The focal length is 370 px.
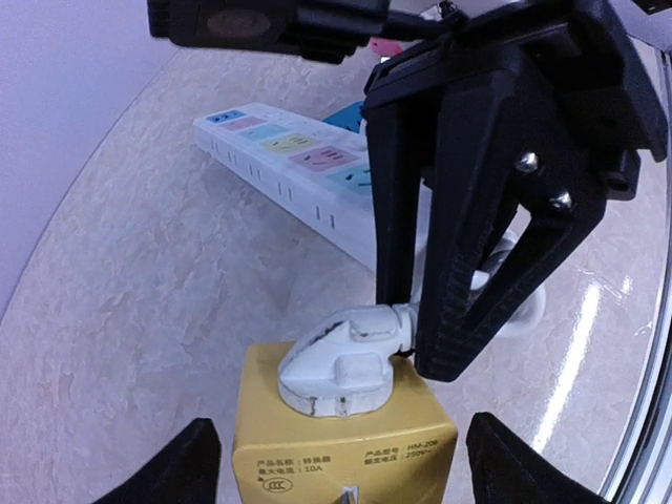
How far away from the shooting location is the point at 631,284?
0.26 m

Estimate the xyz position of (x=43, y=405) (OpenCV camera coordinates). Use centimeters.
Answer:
(-34.9, 18.2, 31.8)

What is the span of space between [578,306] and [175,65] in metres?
0.61

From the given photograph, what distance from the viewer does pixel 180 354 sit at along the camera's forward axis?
1.033 ft

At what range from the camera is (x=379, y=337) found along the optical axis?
9.7 cm

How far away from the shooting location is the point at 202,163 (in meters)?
0.39

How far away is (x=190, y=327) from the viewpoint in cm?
32.3

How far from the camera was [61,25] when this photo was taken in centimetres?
31.5

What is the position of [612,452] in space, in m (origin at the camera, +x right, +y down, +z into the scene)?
(0.228, 0.165, 0.216)

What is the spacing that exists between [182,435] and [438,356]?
0.242 ft

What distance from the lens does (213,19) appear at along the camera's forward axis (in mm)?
69

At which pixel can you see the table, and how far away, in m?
(158, 294), 0.342 m

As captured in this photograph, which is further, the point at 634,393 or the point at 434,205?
the point at 634,393

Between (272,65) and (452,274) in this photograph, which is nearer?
(452,274)

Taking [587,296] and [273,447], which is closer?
[273,447]

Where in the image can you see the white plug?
(341, 362)

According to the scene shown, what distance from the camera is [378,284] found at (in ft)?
0.38

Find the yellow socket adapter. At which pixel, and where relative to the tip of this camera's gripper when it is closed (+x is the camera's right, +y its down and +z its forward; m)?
(315, 446), offset (-0.007, -0.003, -0.010)

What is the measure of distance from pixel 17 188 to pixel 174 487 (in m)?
0.50
